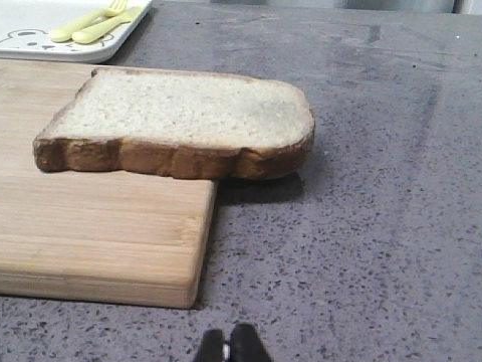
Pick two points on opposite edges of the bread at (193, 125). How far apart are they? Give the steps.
Actual span ≈ 13.6 cm
Edges: (53, 117), (313, 132)
Span in pixels = √((313 - 53)² + (132 - 117)²) = 260 px
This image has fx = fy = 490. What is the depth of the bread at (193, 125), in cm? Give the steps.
Depth = focal length · actual span / span in pixels = 490 · 13.6 / 260 = 25.6 cm
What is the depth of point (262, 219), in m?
0.25
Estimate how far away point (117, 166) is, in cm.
25.0
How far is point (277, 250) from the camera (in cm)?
22.8
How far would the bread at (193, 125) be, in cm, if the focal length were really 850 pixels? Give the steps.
Depth = focal length · actual span / span in pixels = 850 · 13.6 / 260 = 44.5 cm
